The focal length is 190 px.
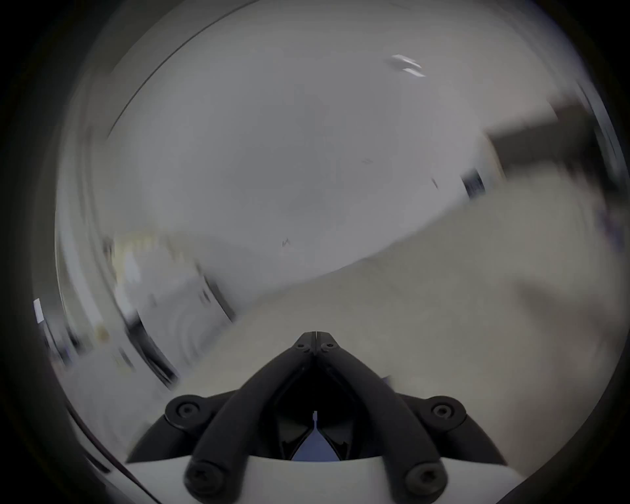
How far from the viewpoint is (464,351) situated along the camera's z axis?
0.759 ft

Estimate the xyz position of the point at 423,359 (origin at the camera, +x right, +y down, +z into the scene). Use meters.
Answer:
(0.200, 0.199, 0.272)

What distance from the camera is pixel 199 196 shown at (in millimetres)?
1064

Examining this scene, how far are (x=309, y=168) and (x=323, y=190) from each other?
0.152 meters

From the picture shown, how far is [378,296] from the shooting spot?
0.547 m

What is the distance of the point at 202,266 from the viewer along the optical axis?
3.936ft

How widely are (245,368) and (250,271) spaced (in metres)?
0.770

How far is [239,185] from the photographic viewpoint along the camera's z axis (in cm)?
102.6

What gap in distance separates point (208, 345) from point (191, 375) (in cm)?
37.3

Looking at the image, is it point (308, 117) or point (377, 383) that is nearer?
point (377, 383)

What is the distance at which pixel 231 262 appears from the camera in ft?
3.831

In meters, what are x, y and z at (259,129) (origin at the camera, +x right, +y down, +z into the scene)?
(-0.336, -0.734, 0.923)

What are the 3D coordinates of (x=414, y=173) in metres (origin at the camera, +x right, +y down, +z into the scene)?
(0.570, -0.459, 0.918)

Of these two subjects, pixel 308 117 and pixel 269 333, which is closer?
pixel 269 333

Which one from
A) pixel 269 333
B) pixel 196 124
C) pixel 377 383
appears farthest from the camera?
pixel 196 124

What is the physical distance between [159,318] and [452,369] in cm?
104.3

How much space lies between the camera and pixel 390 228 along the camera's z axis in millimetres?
1011

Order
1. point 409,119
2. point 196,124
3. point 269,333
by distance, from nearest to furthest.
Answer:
point 269,333 → point 409,119 → point 196,124

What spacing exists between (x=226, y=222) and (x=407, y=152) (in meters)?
1.177

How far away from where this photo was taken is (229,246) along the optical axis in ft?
3.737

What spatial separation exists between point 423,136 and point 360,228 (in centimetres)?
70.4

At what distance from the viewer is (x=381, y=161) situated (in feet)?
3.029

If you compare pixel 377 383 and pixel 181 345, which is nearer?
pixel 377 383
